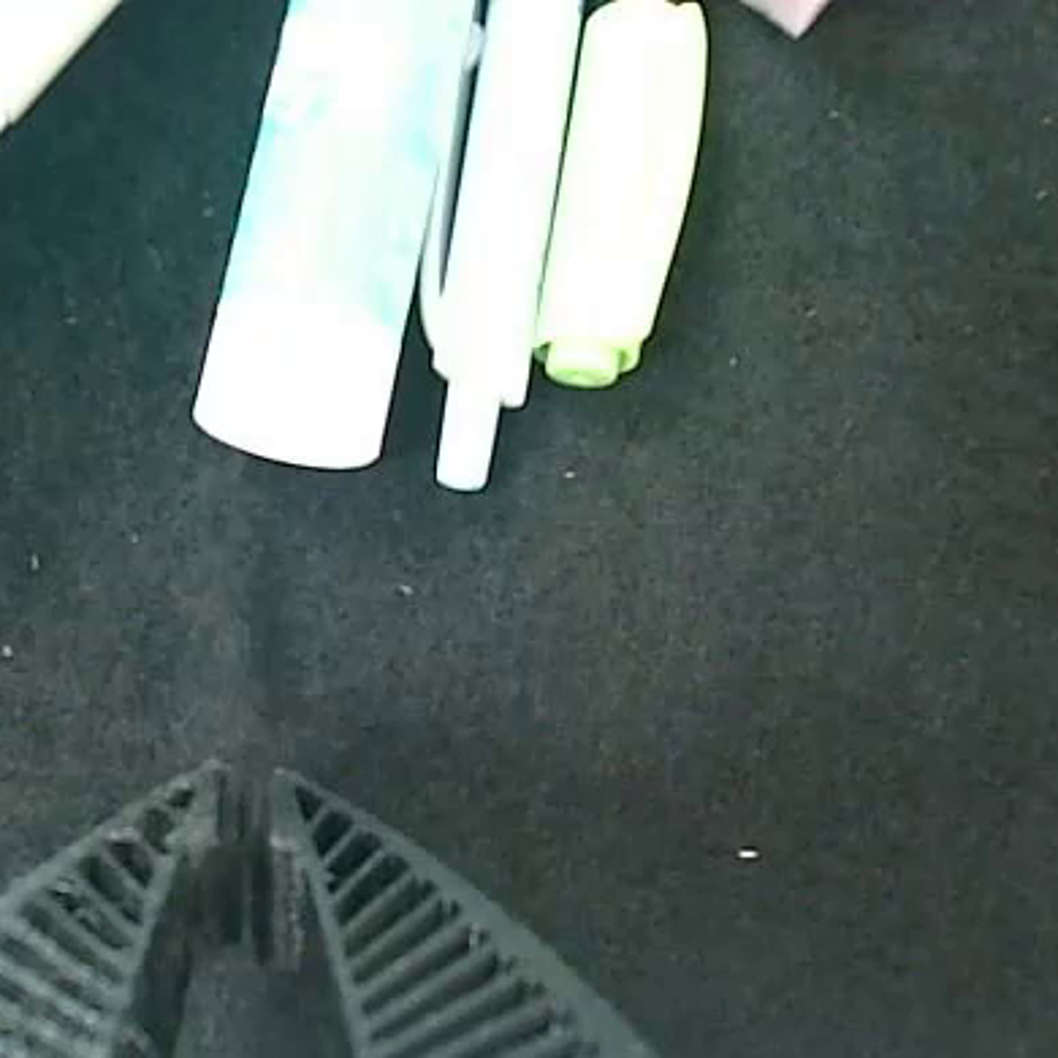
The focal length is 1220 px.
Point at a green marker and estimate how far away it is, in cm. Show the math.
Location: (644, 55)
Edges: (562, 183), (685, 204)
Apparent span = sqrt((685 - 562)^2 + (204 - 183)^2) = 125 px
Physical span: about 1.4 cm
Distance from the camera = focal length * physical span / apparent span = 1220 * 1.4 / 125 = 13.7 cm
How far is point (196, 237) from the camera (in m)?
0.150
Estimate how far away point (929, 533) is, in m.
0.142
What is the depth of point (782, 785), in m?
0.142
